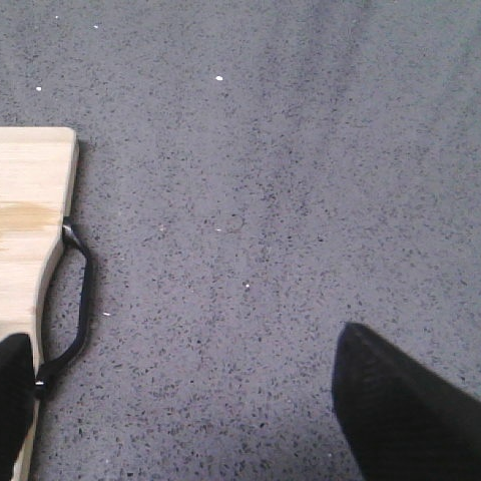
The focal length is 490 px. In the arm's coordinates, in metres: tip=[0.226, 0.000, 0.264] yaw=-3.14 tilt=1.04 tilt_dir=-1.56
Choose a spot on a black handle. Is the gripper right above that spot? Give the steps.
Black handle: pixel (48, 371)
Spot straight below the gripper: below the picture
Offset right in the picture ≈ -0.076 m
Offset up in the picture ≈ 0.057 m
Picture right, in the arm's axes = (cos(yaw), sin(yaw)) = (cos(-3.14), sin(-3.14)) = (-1.000, -0.002)
Picture up, in the arm's axes = (-sin(yaw), cos(yaw)) = (0.002, -1.000)
Move = offset right · picture right + offset up · picture up = -0.076 · (-1.000, -0.002) + 0.057 · (0.002, -1.000) = (0.076, -0.057) m
Target = tip + move = (0.226, 0.000) + (0.076, -0.057) = (0.302, -0.057) m
Distance to move = √(0.076² + (-0.057)²) = 0.095 m
Lined up (within 0.02 m)? 0.095 ≥ 0.02, so no
